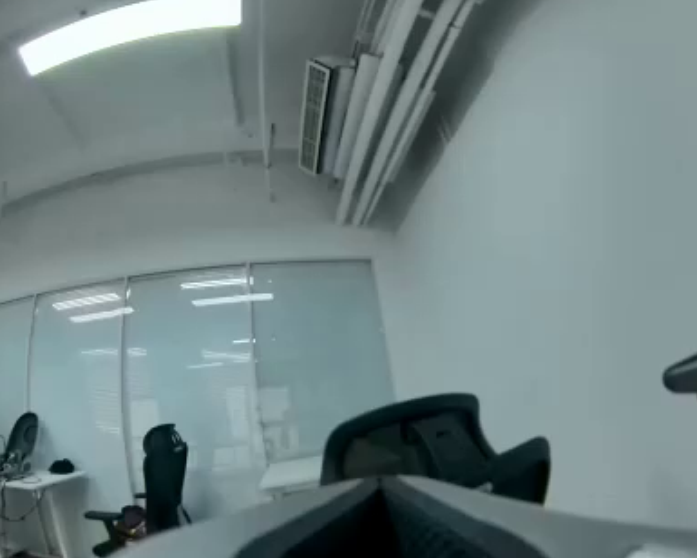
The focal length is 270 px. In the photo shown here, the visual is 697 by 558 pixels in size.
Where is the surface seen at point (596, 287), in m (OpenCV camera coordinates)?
(0.904, -0.019, 0.797)

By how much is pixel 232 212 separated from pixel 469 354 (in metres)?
2.289

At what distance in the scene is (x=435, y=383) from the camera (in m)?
1.903

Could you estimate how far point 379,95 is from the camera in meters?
1.523

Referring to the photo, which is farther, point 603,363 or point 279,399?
point 279,399

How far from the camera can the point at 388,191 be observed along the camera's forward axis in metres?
2.856

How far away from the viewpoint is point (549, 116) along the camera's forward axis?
3.194 ft

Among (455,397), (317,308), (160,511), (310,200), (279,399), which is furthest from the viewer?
(310,200)

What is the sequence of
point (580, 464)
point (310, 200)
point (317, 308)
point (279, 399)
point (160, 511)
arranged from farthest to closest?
point (310, 200), point (317, 308), point (279, 399), point (160, 511), point (580, 464)

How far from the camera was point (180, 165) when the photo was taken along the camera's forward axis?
101.61 inches

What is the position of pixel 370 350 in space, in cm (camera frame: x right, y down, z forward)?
(17.6, 57.8, 216.7)

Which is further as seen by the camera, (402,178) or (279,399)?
(402,178)

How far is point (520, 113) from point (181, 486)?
2823 mm

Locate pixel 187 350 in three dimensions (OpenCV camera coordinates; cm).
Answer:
(-124.4, 49.6, 189.7)

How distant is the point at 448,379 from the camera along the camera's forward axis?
5.746 feet

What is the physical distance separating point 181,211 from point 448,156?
2.262 m

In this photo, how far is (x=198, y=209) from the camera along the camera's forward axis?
7.965 ft

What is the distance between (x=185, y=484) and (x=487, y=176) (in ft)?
9.188

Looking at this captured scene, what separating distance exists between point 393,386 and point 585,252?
1.662 metres

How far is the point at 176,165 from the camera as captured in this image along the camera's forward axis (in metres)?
2.571

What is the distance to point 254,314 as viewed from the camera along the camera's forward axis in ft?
6.955

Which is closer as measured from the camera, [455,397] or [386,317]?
[455,397]

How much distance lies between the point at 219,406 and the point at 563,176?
2411 millimetres
